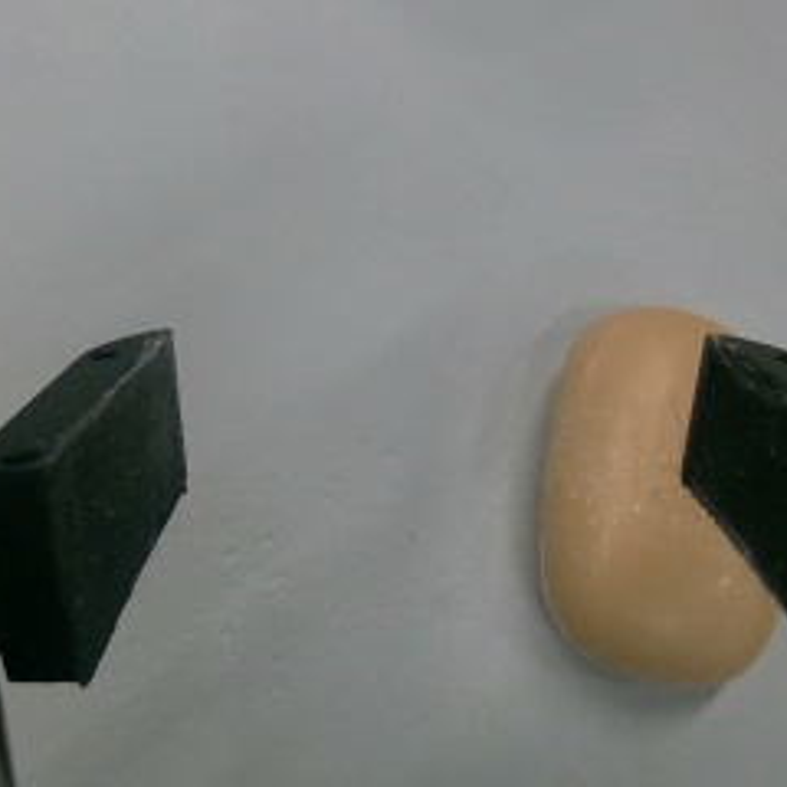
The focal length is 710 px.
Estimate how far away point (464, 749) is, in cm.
15.6
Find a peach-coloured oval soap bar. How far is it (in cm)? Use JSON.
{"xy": [664, 608], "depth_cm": 15.1}
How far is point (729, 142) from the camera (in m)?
0.236
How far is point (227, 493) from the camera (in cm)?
17.4
